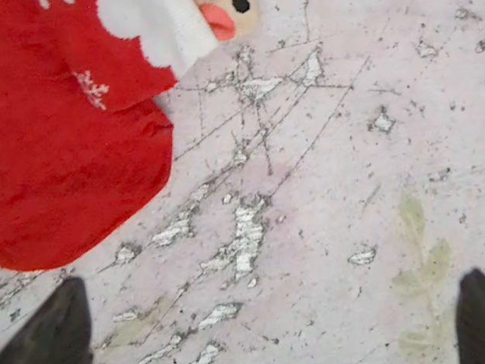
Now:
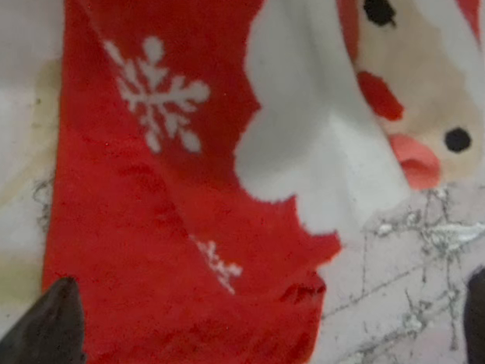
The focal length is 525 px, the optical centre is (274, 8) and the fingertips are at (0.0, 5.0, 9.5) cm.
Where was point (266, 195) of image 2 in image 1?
[120, 34]
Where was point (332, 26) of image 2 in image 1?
out of view
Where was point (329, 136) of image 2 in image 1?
[160, 3]
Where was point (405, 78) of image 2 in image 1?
out of view
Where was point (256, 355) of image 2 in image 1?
[129, 185]
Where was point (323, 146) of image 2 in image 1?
[156, 8]
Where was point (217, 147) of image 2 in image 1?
[86, 0]
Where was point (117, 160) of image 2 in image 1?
[20, 39]
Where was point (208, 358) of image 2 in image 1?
[94, 190]
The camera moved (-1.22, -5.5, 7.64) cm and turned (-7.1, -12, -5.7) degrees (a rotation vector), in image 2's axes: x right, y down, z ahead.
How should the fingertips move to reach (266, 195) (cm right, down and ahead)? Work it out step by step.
Same point in image 1: (120, 34)
Lens distortion: small
Without the rotation = (120, 34) rotated by (7.1, 12, 5.7) degrees = (235, -41)
Parallax in y = -41 - 195 = -236 px
Pixels from centre = -41 - 8 = -49 px
Depth = (focal length × move down - pixels from centre × move ahead) / parallax = (525 × (-5.5) - (-49) × 7.64) / (-236) = (-2887.5 - (-374.36)) / (-236) = -2513.14 / (-236) = 10.6 cm
Right of the camera ≈ -0.2 cm
Down from the camera ≈ 3.6 cm
Offset = (right, down, depth) - fingertips = (-0.2, 3.6, 10.6) - (0.0, 5.0, 9.5) = (-0.2, -1.4, 1.1) cm
Between the fingers? no
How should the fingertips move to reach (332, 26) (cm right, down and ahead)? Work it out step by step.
Same point in image 1: out of view, so can't triangulate
Depth ≈ 11.4 cm
Right of the camera = (x - centre x) × depth / focal length = (332 - 274) × 11.4 / 525 = 1.3 cm
Down from the camera = (y - centre y) × depth / focal length = (26 - 8) × 11.4 / 525 = 0.4 cm
Offset = (right, down, depth) - fingertips = (1.3, 0.4, 11.4) - (0.0, 5.0, 9.5) = (1.3, -4.6, 1.9) cm
Between the fingers? no
